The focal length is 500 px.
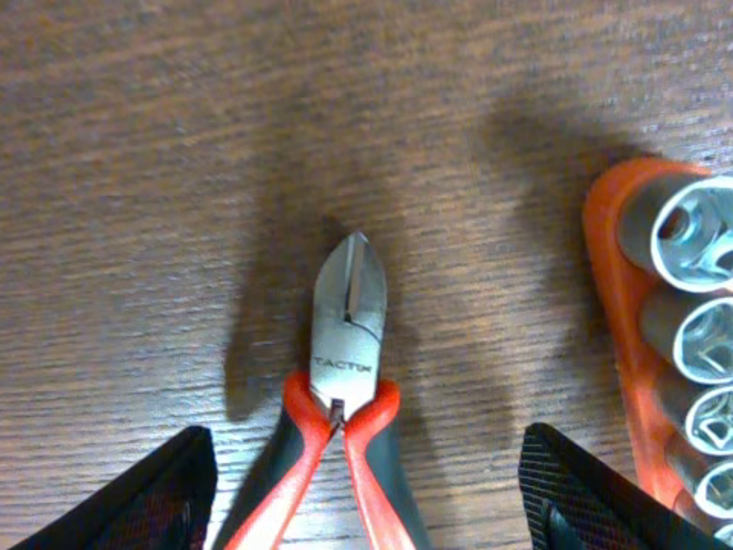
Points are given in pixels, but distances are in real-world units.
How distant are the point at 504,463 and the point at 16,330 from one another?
0.106 m

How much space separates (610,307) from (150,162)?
8.7 cm

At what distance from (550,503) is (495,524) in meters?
0.033

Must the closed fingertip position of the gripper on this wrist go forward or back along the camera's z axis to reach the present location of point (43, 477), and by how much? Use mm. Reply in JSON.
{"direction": "forward", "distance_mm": 19}

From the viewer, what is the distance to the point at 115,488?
2.67 inches

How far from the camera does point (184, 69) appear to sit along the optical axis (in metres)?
0.085

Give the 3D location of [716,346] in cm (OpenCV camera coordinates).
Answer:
(5.2, 1.1, 7.3)

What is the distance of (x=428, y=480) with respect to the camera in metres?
0.107

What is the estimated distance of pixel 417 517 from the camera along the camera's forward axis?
0.325 feet

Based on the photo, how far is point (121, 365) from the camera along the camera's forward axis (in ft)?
0.339

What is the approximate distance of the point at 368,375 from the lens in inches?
3.48

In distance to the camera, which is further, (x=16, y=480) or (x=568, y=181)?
(x=16, y=480)

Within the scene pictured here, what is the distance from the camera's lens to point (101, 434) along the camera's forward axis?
0.109m

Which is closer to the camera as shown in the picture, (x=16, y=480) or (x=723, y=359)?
(x=723, y=359)

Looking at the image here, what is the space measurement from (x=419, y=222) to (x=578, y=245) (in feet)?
0.095

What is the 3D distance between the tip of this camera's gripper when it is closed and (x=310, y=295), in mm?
32

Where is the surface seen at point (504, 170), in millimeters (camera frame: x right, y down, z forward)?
(24, -18, 86)

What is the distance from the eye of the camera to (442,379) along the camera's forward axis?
0.326 feet

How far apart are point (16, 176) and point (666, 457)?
0.130 metres

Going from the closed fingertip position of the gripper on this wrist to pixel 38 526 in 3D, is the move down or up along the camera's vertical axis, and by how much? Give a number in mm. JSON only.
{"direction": "down", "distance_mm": 27}

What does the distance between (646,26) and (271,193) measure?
2.67 inches

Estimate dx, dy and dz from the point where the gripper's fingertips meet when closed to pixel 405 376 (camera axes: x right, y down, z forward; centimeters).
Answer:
(0.8, -1.3, 0.4)

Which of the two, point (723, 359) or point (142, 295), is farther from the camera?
point (142, 295)

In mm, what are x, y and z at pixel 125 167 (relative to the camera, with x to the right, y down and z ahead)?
(-44, -20, 91)

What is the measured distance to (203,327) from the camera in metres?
0.099
